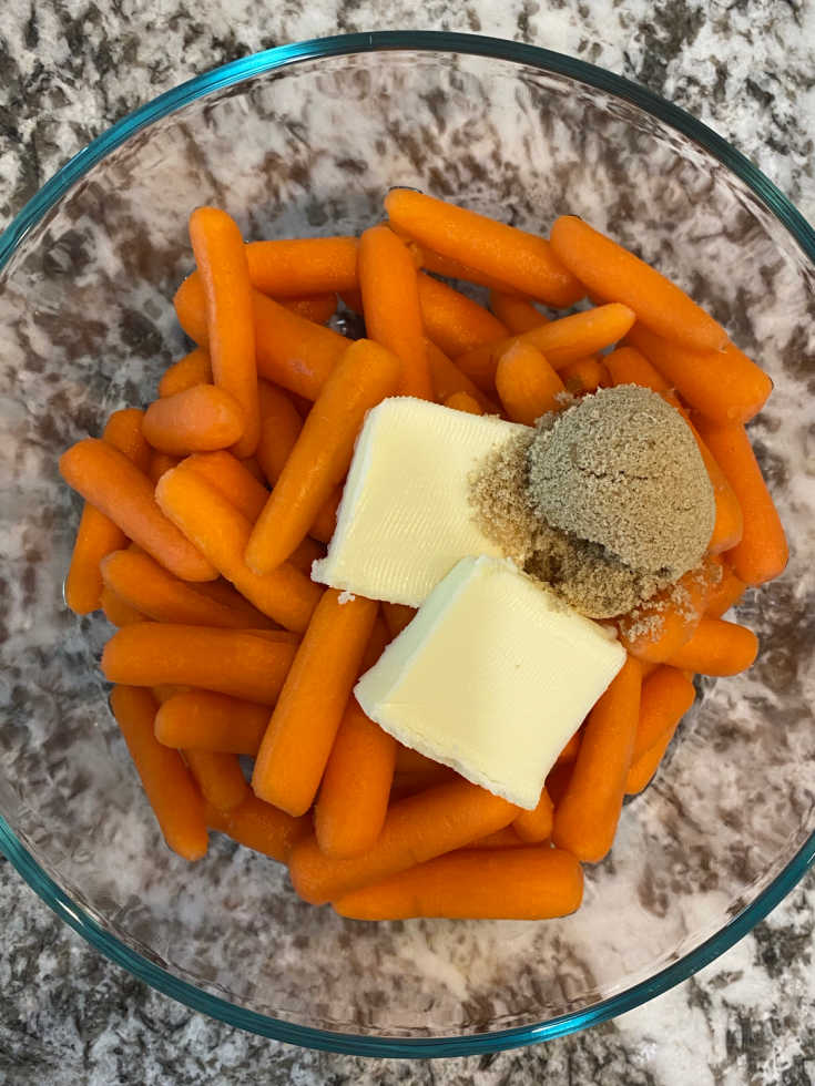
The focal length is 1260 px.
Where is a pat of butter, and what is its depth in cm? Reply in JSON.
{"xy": [491, 677], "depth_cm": 27.1}
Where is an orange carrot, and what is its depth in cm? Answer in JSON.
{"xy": [227, 316], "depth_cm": 28.1}
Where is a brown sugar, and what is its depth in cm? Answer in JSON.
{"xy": [563, 541], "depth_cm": 27.9}
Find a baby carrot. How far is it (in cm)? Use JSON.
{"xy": [474, 888], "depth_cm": 28.9}
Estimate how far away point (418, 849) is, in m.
0.282
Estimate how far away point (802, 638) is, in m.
0.318
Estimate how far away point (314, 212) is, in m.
0.320
